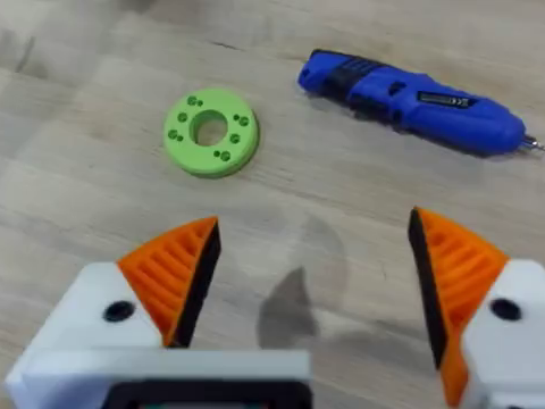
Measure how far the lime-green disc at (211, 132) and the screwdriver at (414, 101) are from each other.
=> That's roughly 19.7 cm.
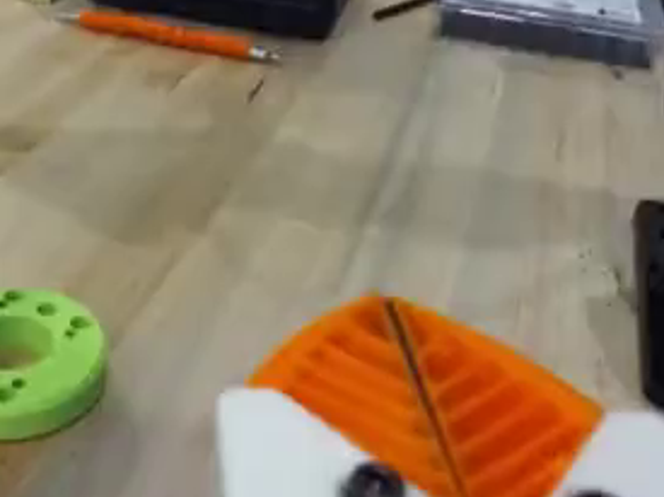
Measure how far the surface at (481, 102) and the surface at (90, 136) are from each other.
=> That's roughly 31.3 cm.
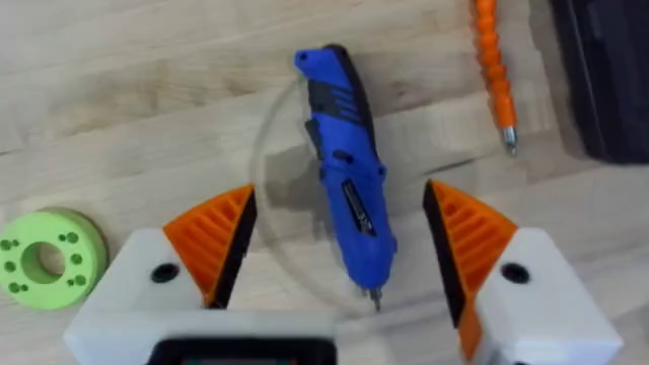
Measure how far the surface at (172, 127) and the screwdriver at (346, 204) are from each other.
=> That's roughly 17.1 cm.
